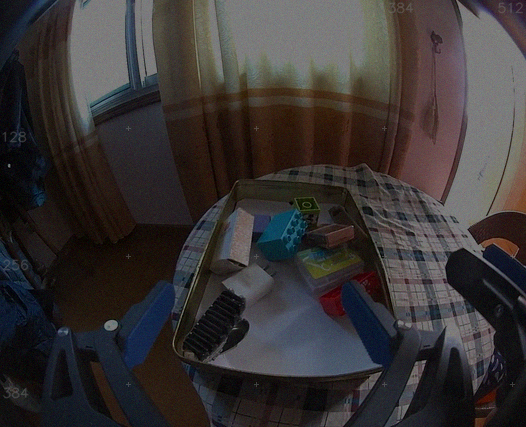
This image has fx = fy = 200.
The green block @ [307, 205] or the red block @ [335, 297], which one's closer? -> The red block
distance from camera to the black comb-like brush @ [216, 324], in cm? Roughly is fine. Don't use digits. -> Fifteen centimetres
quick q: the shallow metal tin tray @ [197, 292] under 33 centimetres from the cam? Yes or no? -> Yes
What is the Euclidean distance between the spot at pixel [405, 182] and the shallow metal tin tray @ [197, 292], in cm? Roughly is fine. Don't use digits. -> One hundred five centimetres
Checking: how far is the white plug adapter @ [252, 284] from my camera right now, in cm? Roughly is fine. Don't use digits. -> Twenty centimetres
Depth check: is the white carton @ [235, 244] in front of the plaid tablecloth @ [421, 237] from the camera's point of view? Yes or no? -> Yes
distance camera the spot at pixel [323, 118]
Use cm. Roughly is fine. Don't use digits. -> Sixty-two centimetres
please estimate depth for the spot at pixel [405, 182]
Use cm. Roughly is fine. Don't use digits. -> Seventy-nine centimetres
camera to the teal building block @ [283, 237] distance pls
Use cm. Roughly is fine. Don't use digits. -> Twenty-three centimetres
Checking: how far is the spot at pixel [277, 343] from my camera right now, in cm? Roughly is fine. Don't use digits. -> Seventeen centimetres
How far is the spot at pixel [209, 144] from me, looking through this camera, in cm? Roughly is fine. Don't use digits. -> Seventy-one centimetres
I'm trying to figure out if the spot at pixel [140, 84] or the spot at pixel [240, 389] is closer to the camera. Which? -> The spot at pixel [240, 389]
